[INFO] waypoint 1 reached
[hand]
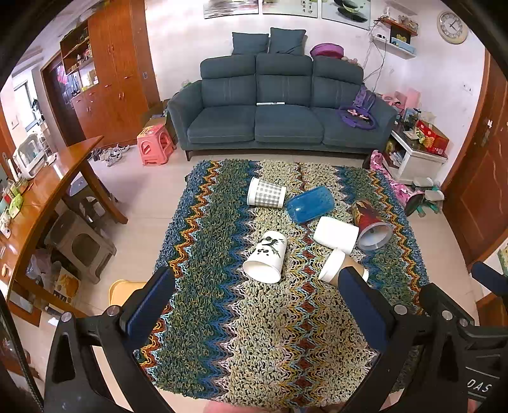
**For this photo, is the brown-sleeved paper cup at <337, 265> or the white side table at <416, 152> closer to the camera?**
The brown-sleeved paper cup.

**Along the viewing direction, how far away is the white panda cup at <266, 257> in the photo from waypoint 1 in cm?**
32.2 cm.

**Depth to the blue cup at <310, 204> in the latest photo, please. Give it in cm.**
42.1 cm.

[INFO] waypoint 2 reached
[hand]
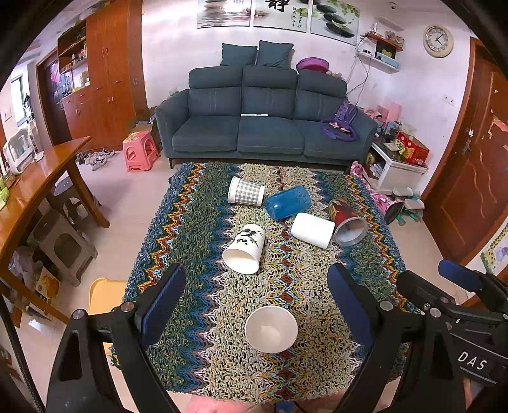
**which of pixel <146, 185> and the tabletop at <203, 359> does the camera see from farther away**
Pixel <146, 185>.

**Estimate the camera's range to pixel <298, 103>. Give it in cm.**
176.7 cm.

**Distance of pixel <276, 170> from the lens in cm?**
63.4 cm.

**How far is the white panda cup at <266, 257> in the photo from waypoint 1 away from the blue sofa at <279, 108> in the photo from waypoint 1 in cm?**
173.6 cm.

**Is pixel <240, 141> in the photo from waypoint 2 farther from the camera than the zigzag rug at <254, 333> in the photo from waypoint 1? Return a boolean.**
True

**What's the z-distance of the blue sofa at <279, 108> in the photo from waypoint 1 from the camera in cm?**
167.3 cm.

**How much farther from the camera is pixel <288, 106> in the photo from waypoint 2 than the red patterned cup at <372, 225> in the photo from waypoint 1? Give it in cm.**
145.6 cm.

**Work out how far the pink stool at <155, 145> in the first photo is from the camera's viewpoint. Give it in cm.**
161.7 cm.

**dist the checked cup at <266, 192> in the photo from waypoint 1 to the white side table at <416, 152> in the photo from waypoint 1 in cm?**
158.3 cm.

